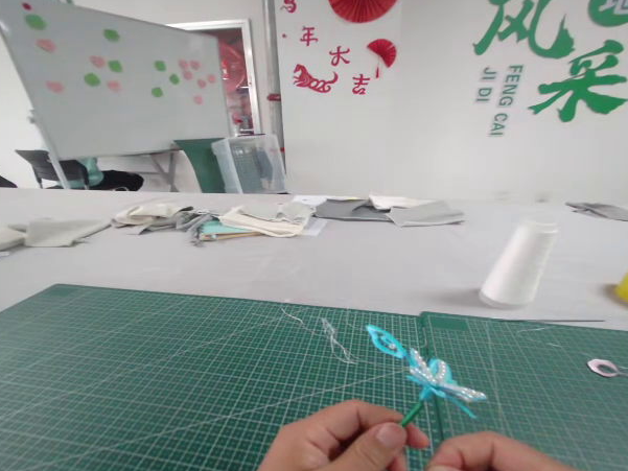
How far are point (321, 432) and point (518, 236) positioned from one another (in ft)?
1.316

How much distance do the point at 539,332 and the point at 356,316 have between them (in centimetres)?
24.2

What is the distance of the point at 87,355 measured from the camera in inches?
15.63

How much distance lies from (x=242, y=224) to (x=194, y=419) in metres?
0.597

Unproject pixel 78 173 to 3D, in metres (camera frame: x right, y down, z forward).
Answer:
(-2.409, -0.834, 3.383)

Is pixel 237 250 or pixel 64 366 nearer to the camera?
pixel 64 366

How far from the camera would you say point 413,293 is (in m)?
0.522

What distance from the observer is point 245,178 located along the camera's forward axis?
2.839 meters

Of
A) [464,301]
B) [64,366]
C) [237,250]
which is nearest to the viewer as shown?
[64,366]

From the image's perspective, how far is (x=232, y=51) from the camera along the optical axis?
3.003 metres

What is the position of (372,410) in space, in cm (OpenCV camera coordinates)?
(3.5, 13.6, 18.4)

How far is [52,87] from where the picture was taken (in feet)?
5.955

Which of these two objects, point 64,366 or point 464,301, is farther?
point 464,301

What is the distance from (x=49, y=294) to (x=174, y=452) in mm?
458

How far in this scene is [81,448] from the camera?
276 mm

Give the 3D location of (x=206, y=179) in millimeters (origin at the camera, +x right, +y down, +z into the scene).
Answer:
(-837, -572, 2573)

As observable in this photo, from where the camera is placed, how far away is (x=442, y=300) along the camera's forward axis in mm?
498

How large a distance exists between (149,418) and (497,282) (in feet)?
1.579

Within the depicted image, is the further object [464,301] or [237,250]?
[237,250]

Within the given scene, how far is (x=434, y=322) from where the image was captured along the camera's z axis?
43.8cm

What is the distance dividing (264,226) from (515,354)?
61.4cm

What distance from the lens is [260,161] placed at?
9.385ft

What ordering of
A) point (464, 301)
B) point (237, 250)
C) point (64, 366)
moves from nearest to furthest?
point (64, 366)
point (464, 301)
point (237, 250)
